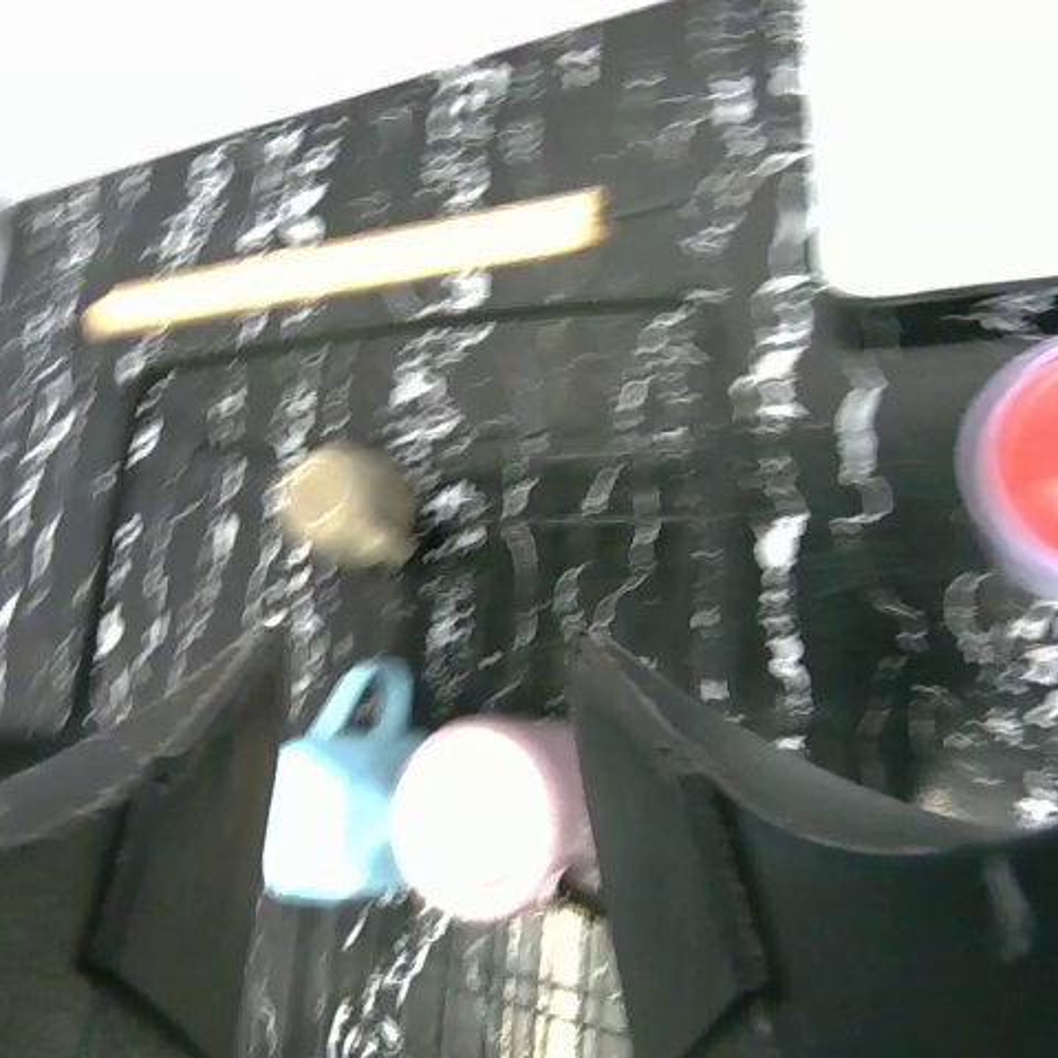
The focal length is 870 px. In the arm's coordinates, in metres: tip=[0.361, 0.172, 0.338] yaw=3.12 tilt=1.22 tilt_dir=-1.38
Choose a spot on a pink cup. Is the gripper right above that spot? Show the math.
Pink cup: at (490, 821)
Where the gripper would land: (757, 744)
Error right in the picture: about -0.092 m
Error up in the picture: about -0.034 m
Picture right, in the arm's axes = (cos(yaw), sin(yaw)) = (cos(3.12), sin(3.12)) = (-1.000, 0.022)
Picture up, in the arm's axes = (-sin(yaw), cos(yaw)) = (-0.022, -1.000)
Move = error right * picture right + error up * picture up = -0.092 * (-1.000, 0.022) + (-0.034) * (-0.022, -1.000) = (0.093, 0.032) m
Target = tip + move = (0.361, 0.172) + (0.093, 0.032) = (0.454, 0.204) m
Distance to move = sqrt(0.093^2 + 0.032^2) = 0.098 m
Lined up (within 0.02 m)? 0.098 >= 0.02, so no
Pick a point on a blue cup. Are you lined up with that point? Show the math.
Blue cup: at (327, 854)
Where the gripper would land: (757, 744)
Error right in the picture: about -0.163 m
Error up in the picture: about -0.048 m
Picture right, in the arm's axes = (cos(yaw), sin(yaw)) = (cos(3.12), sin(3.12)) = (-1.000, 0.022)
Picture up, in the arm's axes = (-sin(yaw), cos(yaw)) = (-0.022, -1.000)
Move = error right * picture right + error up * picture up = -0.163 * (-1.000, 0.022) + (-0.048) * (-0.022, -1.000) = (0.164, 0.044) m
Target = tip + move = (0.361, 0.172) + (0.164, 0.044) = (0.525, 0.216) m
Distance to move = sqrt(0.164^2 + 0.044^2) = 0.170 m
Lined up (within 0.02 m)? 0.170 >= 0.02, so no
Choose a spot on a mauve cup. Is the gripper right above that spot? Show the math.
Mauve cup: at (1043, 441)
Where the gripper would land: (757, 744)
Error right in the picture: about 0.123 m
Error up in the picture: about 0.090 m
Picture right, in the arm's axes = (cos(yaw), sin(yaw)) = (cos(3.12), sin(3.12)) = (-1.000, 0.022)
Picture up, in the arm's axes = (-sin(yaw), cos(yaw)) = (-0.022, -1.000)
Move = error right * picture right + error up * picture up = 0.123 * (-1.000, 0.022) + 0.090 * (-0.022, -1.000) = (-0.125, -0.087) m
Target = tip + move = (0.361, 0.172) + (-0.125, -0.087) = (0.236, 0.085) m
Distance to move = sqrt((-0.125)^2 + (-0.087)^2) = 0.152 m
Lined up (within 0.02 m)? 0.152 >= 0.02, so no
